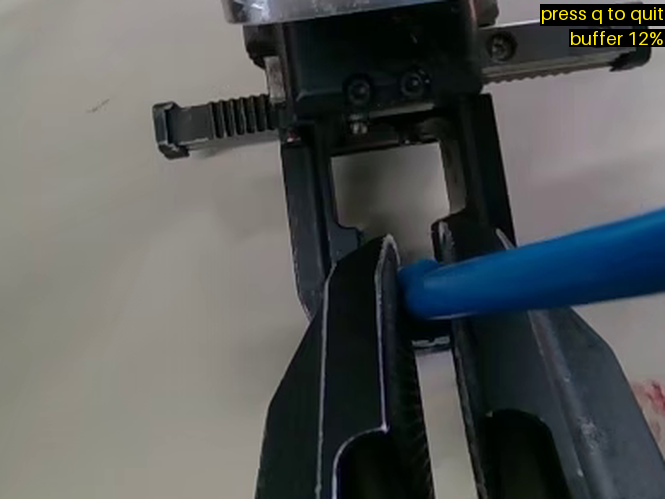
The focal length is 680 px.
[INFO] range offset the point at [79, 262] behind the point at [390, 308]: 9.8 centimetres.
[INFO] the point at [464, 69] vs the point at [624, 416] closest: The point at [624, 416].
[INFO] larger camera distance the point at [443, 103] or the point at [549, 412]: The point at [443, 103].
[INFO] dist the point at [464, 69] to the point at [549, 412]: 7.0 centimetres.
